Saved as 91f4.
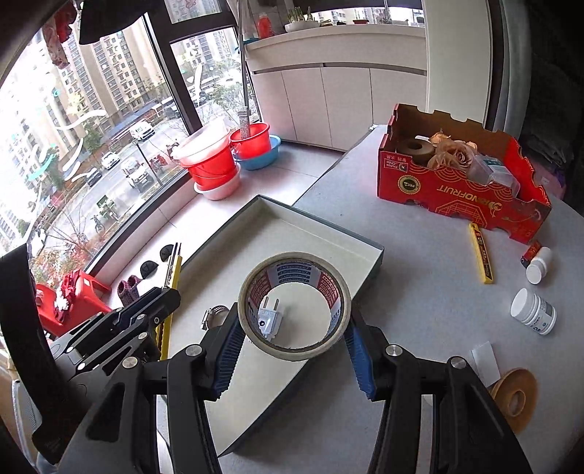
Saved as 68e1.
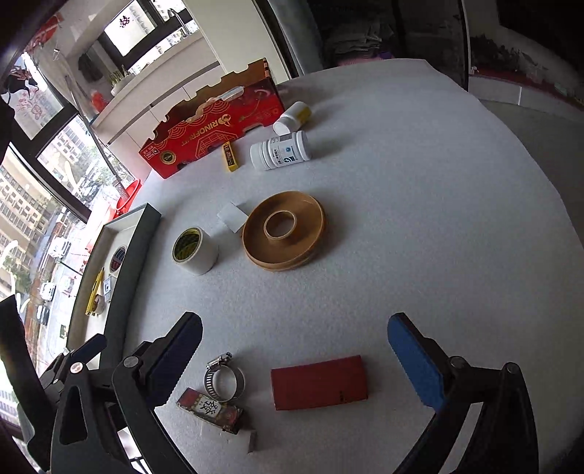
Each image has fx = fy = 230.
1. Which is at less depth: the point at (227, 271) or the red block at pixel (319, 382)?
the red block at pixel (319, 382)
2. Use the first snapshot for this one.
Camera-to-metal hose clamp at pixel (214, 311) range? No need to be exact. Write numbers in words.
twenty-five centimetres
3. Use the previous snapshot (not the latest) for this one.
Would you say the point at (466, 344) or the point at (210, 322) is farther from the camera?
the point at (210, 322)
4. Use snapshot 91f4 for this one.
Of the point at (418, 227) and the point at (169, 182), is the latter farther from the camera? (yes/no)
yes
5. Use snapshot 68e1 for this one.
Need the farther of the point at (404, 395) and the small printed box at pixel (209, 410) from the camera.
the small printed box at pixel (209, 410)
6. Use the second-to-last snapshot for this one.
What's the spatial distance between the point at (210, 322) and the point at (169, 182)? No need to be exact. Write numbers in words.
one hundred thirty-seven centimetres
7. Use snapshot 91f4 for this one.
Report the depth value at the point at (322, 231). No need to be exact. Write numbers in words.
twenty-nine centimetres
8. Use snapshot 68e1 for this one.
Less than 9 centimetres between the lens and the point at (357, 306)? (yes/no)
no
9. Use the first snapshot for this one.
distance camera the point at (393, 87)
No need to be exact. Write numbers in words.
seventy-seven centimetres
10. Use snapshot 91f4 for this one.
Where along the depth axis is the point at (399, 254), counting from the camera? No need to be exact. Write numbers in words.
twenty-six centimetres
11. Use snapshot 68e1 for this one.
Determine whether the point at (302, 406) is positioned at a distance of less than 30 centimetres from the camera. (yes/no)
yes
